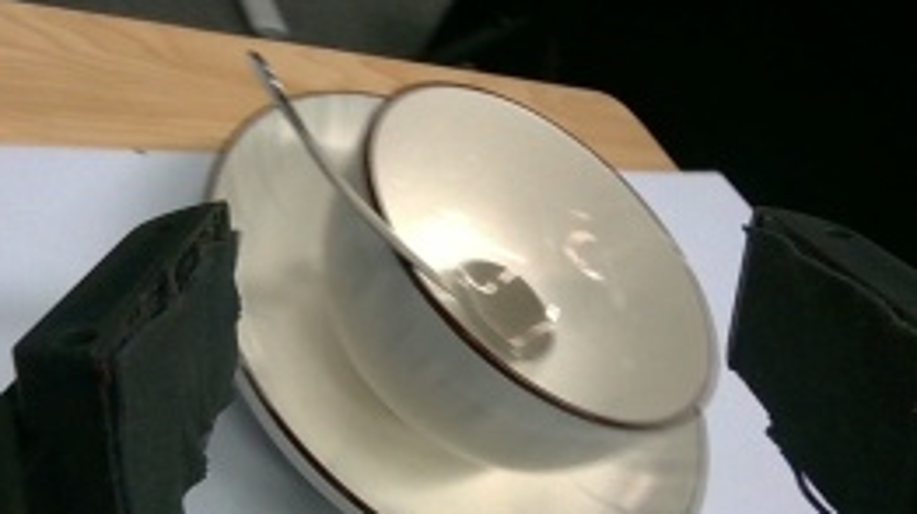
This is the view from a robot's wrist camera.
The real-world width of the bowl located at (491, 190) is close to 10.0 centimetres.
